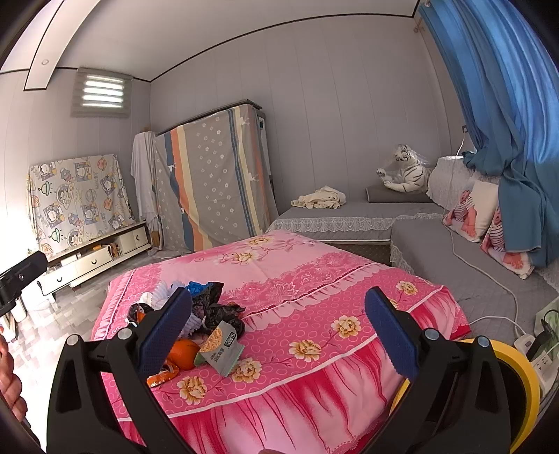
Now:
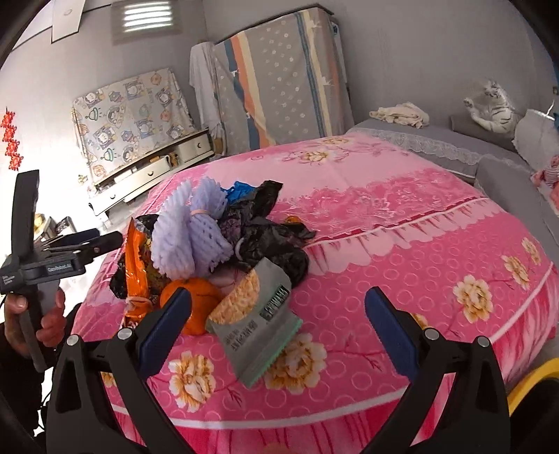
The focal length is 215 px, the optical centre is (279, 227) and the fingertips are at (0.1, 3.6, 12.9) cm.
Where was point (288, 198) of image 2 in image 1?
[227, 291]
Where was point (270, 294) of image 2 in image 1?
[228, 336]
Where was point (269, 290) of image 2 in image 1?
[227, 334]
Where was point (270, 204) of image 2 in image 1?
[218, 296]
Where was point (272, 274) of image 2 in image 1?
[227, 327]
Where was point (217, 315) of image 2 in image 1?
[203, 349]
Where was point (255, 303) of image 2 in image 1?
[221, 341]
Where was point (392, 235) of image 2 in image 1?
[294, 305]
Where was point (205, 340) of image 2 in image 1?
[195, 370]
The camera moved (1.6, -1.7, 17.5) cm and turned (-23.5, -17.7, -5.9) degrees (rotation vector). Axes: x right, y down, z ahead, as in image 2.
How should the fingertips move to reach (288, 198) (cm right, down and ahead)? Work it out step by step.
Same point in image 1: (227, 291)
Lens distortion: small
With the camera's turn undone = (227, 291) rotated by (23.5, 17.7, 5.9) degrees = (294, 198)
Shift in x = 294 − 288 = 6 px, too small to triangulate
Estimated depth ≈ 35.2 cm
Right of the camera = (x − centre x) × depth / focal length = (288 − 279) × 35.2 / 215 = 1.5 cm
Down from the camera = (y − centre y) × depth / focal length = (198 − 227) × 35.2 / 215 = -4.7 cm
From the fingertips = (right, down, depth) − fingertips = (1.5, -4.7, 35.2) − (0.1, 3.6, 12.9) = (1.4, -8.3, 22.3) cm
Is that point where the fingertips would close? no
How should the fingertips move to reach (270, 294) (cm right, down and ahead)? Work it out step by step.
Same point in image 1: (228, 336)
Lens distortion: too large to triangulate
Estimated depth ≈ 13.3 cm
Right of the camera ≈ -0.6 cm
Down from the camera ≈ 4.3 cm
From the fingertips = (right, down, depth) − fingertips = (-0.6, 4.3, 13.3) − (0.1, 3.6, 12.9) = (-0.7, 0.7, 0.4) cm
Is that point where the fingertips would close? yes
